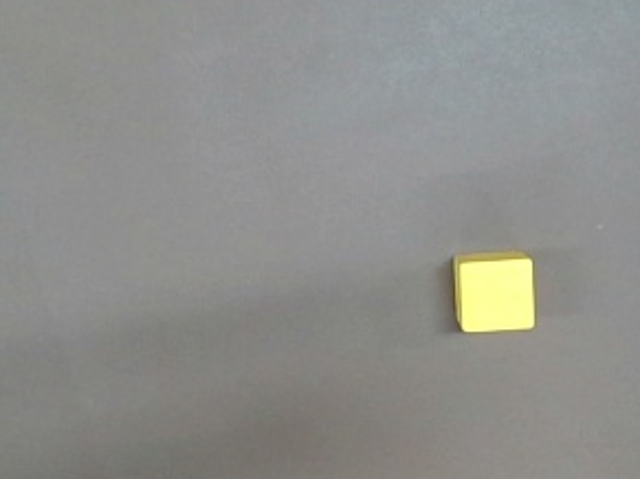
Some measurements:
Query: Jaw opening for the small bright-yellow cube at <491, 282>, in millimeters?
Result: 53
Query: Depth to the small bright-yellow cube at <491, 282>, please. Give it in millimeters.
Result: 586
